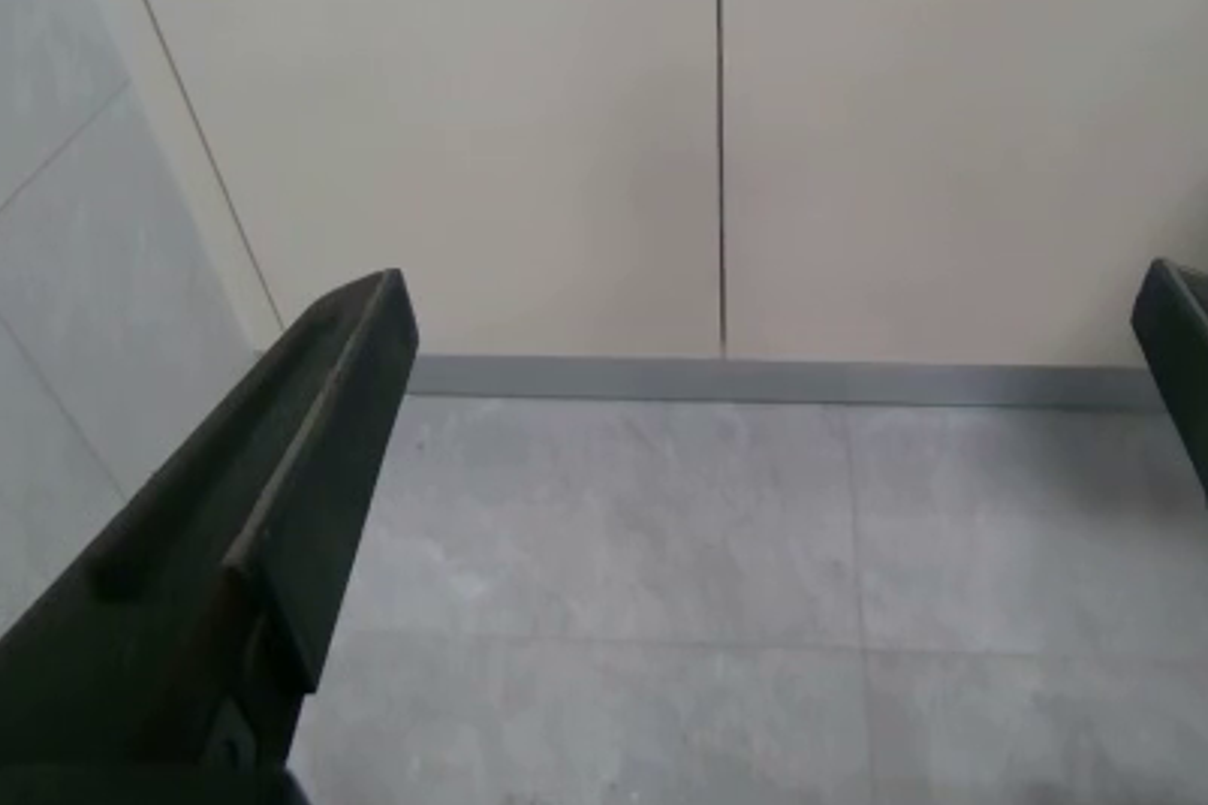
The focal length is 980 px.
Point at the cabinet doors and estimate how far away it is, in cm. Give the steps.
Position in the image: (700, 58)
Edges: (170, 70), (718, 70)
Span in pixels = 718 - 170 = 548 px
True span ~ 36.6 cm
Distance = focal length * true span / span in pixels = 980 * 36.6 / 548 = 65.5 cm
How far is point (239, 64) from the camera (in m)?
0.641
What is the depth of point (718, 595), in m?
0.779
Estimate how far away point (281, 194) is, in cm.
71.3
